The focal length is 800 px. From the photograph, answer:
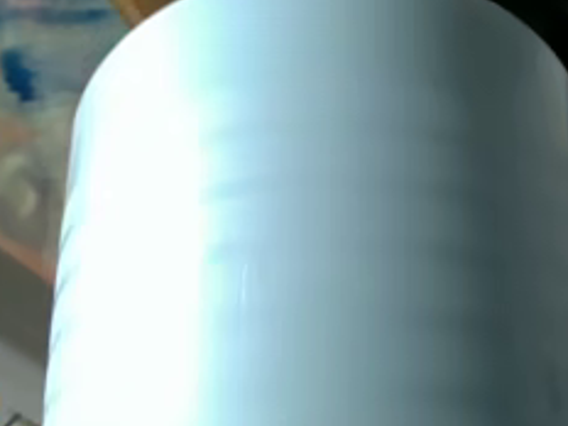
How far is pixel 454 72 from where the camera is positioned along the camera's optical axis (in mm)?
81

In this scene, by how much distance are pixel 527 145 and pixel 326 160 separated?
0.023 m

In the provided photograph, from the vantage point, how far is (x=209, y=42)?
0.082 metres

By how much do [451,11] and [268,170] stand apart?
0.088 ft

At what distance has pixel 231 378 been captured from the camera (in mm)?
69

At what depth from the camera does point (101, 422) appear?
0.074 meters

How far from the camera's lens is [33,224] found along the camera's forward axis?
1005 mm

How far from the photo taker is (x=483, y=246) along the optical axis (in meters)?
0.075

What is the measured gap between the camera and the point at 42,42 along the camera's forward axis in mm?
912

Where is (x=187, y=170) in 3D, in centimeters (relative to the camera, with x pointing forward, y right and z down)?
(7.8, -0.9, -0.4)

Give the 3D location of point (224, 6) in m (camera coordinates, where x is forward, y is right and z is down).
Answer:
(0.083, -0.006, -0.021)

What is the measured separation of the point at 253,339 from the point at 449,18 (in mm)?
39

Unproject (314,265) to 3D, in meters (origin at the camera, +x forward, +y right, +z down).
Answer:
(0.071, 0.003, 0.005)

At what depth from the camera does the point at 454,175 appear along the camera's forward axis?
0.076 meters

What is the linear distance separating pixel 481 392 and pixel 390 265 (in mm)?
14

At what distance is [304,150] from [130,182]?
0.018 meters

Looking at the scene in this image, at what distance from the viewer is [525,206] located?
0.079m

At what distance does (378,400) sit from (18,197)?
0.982m
